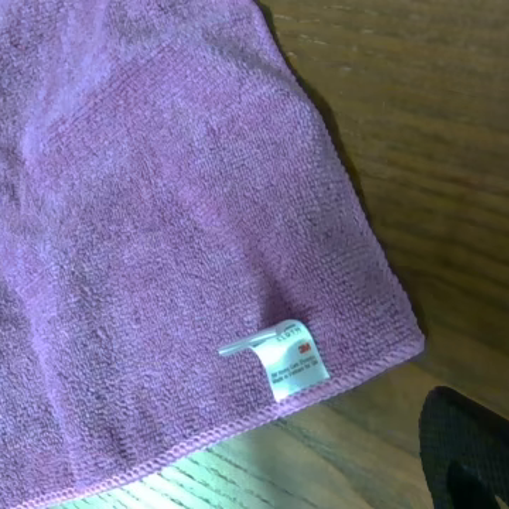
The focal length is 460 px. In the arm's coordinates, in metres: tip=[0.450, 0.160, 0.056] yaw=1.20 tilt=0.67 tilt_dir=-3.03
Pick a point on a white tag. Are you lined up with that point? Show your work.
White tag: pixel (283, 345)
Going straight down, the gripper lands at: (267, 384)
Error right in the image ≈ 0.006 m
Error up in the image ≈ 0.013 m
Image right, in the arm's axes = (cos(yaw), sin(yaw)) = (cos(1.20), sin(1.20)) = (0.362, 0.932)
Image up, in the arm's axes = (-sin(yaw), cos(yaw)) = (-0.932, 0.362)
Move = error right × image right + error up × image up = 0.006 × (0.362, 0.932) + 0.013 × (-0.932, 0.362) = (-0.010, 0.010) m
New position = tip + move = (0.450, 0.160) + (-0.010, 0.010) = (0.440, 0.170) m
Length of the move = √((-0.010)² + 0.010²) = 0.014 m
Lined up (within 0.02 m)? 0.014 < 0.02, so yes
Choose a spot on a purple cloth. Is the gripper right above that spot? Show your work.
Purple cloth: pixel (101, 218)
Going straight down, the gripper lands at: (267, 384)
Error right in the image ≈ -0.067 m
Error up in the image ≈ 0.062 m
Image right, in the arm's axes = (cos(yaw), sin(yaw)) = (cos(1.20), sin(1.20)) = (0.362, 0.932)
Image up, in the arm's axes = (-sin(yaw), cos(yaw)) = (-0.932, 0.362)
Move = error right × image right + error up × image up = -0.067 × (0.362, 0.932) + 0.062 × (-0.932, 0.362) = (-0.082, -0.040) m
New position = tip + move = (0.450, 0.160) + (-0.082, -0.040) = (0.368, 0.120) m
Length of the move = √((-0.082)² + (-0.040)²) = 0.091 m
Lined up (within 0.02 m)? 0.091 ≥ 0.02, so no
